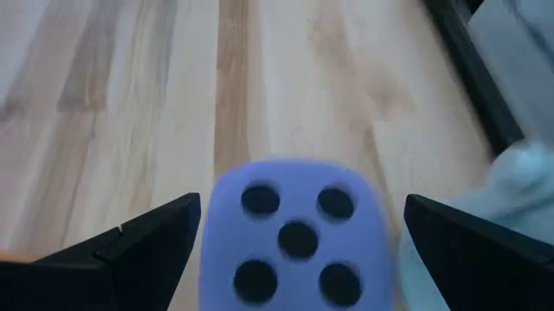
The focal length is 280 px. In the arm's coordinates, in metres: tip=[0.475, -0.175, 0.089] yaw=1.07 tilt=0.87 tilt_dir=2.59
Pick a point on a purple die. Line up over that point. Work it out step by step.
Purple die: pixel (297, 251)
Going straight down, the gripper lands at: (300, 214)
Error right in the image ≈ -0.002 m
Error up in the image ≈ -0.016 m
Image right, in the arm's axes = (cos(yaw), sin(yaw)) = (cos(1.07), sin(1.07)) = (0.480, 0.877)
Image up, in the arm's axes = (-sin(yaw), cos(yaw)) = (-0.877, 0.480)
Move = error right × image right + error up × image up = -0.002 × (0.480, 0.877) + (-0.016) × (-0.877, 0.480) = (0.013, -0.009) m
New position = tip + move = (0.475, -0.175) + (0.013, -0.009) = (0.488, -0.184) m
Length of the move = √(0.013² + (-0.009)²) = 0.016 m
Lined up before the move (within 0.02 m)? 0.016 < 0.02, so yes
